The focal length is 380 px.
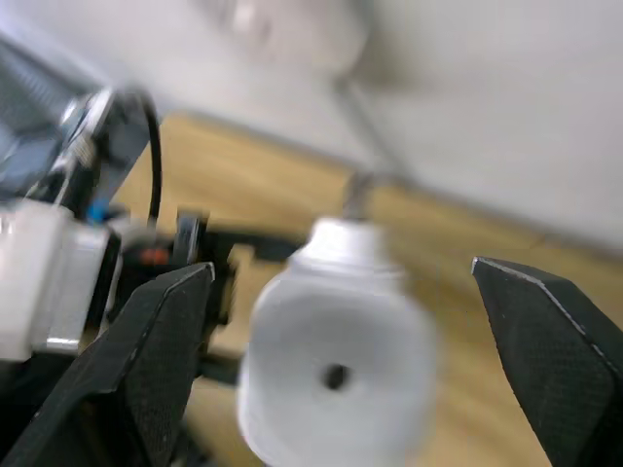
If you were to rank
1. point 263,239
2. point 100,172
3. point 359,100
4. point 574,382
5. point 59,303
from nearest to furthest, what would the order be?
point 574,382 → point 59,303 → point 100,172 → point 263,239 → point 359,100

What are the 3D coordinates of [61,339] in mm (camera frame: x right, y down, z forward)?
(-69, 29, 103)

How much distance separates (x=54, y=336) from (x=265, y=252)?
9.1cm

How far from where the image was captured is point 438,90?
0.226 m

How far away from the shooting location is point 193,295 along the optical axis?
0.092 meters

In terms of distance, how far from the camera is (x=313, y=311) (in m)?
0.113

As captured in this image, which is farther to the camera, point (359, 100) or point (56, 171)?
point (359, 100)

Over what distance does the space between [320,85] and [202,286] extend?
237 mm

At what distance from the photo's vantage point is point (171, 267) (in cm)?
15.9

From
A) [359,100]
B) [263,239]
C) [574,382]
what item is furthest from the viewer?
[359,100]

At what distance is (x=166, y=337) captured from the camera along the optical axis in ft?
0.240

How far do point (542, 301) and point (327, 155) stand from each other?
0.368 metres

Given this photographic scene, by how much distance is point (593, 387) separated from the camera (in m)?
0.061

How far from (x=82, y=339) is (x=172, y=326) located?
0.158 feet

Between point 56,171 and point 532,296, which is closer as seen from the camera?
point 532,296

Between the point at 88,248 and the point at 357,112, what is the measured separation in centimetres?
24.3

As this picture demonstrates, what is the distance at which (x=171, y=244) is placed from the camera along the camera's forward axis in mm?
164

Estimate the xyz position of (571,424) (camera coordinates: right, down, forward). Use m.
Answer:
(0.045, 0.033, 0.065)

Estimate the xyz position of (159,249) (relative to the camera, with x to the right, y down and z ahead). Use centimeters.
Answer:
(-6.5, 0.7, 16.0)

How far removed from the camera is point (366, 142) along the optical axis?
0.344 m

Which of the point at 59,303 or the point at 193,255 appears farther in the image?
the point at 193,255

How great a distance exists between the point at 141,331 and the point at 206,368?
119 mm

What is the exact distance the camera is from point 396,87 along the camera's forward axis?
0.800ft
